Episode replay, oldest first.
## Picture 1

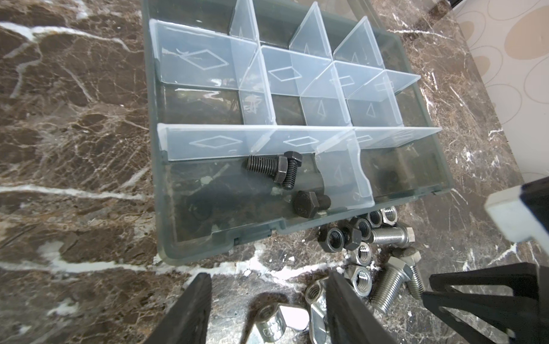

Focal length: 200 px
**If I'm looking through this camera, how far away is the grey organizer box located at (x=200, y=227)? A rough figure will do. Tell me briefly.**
6 in.

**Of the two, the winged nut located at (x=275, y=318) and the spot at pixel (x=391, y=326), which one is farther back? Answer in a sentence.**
The spot at pixel (x=391, y=326) is farther.

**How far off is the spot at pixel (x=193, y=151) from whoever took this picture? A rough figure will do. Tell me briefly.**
Somewhere near 6 in.

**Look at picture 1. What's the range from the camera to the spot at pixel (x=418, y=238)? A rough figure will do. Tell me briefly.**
Somewhere near 10 in.

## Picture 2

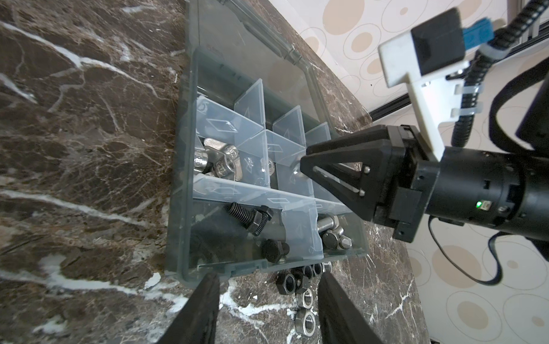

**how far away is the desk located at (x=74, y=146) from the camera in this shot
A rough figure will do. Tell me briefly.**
Close to 6 in.

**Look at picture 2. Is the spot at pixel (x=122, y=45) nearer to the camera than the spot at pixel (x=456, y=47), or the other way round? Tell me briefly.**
the spot at pixel (x=456, y=47)

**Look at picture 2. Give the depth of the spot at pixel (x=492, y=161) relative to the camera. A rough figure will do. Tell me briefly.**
Close to 6 in.

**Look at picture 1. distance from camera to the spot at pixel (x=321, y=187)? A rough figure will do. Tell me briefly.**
Approximately 8 in.

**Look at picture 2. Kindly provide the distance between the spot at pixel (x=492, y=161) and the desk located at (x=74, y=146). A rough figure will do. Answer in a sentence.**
They're about 12 in apart.

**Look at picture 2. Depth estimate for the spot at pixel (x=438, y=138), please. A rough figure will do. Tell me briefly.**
6 in, roughly.

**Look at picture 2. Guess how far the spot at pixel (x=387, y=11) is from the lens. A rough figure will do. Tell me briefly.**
21 in.

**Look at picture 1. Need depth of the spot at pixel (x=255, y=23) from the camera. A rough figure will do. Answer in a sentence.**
It's roughly 6 in from the lens.

